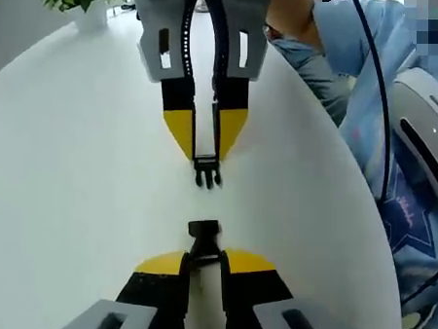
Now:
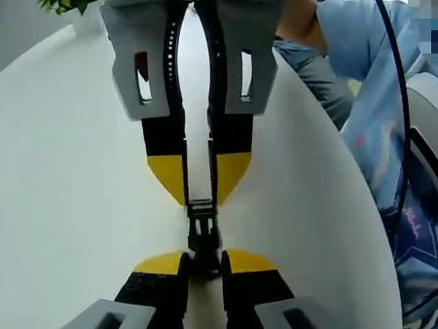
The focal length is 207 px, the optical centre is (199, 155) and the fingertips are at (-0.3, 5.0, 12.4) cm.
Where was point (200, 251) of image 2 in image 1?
[200, 237]
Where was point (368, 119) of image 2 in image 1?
[362, 113]
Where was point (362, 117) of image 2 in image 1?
[357, 112]
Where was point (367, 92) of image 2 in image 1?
[361, 88]
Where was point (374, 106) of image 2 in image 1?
[367, 101]
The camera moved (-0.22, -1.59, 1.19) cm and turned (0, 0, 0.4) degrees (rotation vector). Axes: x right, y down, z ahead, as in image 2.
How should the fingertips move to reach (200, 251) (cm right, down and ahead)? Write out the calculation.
Same point in image 1: (200, 237)
Lens distortion: too large to triangulate
Depth ≈ 12.3 cm
Right of the camera ≈ 0.1 cm
Down from the camera ≈ 6.1 cm
From the fingertips = (right, down, depth) − fingertips = (0.1, 6.1, 12.3) − (-0.3, 5.0, 12.4) = (0.4, 1.1, -0.1) cm
Between the fingers? maybe
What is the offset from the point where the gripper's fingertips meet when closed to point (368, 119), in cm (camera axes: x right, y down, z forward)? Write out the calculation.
Same point in image 1: (362, 113)
Lens distortion: too large to triangulate
Depth ≈ 18.9 cm
Right of the camera ≈ 20.9 cm
Down from the camera ≈ -4.6 cm
From the fingertips = (right, down, depth) − fingertips = (20.9, -4.6, 18.9) − (-0.3, 5.0, 12.4) = (21.2, -9.6, 6.5) cm
Between the fingers? no
